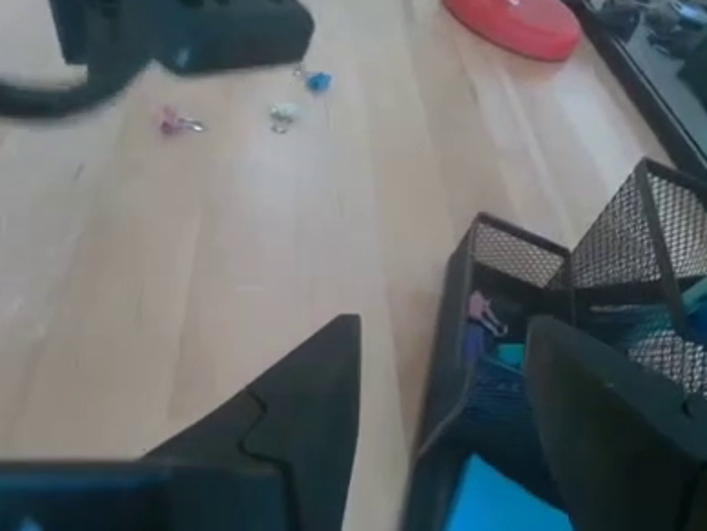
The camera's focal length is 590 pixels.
**Question:** Give me the range from the camera to the organizer near [454, 338]. Give it in mm. Reply in plain English.
**Answer:** I'd estimate 247 mm.

**Question:** If I'm looking through this camera, how far away is the spot at pixel [359, 39], in mm? Reply in plain English.
**Answer:** It's roughly 473 mm from the lens.

**Question:** I want to know how far the spot at pixel [82, 265] is from the camera. Give it in mm. Reply in plain English.
**Answer:** Around 251 mm.

**Question:** From the camera, how far is the spot at pixel [208, 110], in mm? Reply in plain English.
**Answer:** Close to 349 mm.

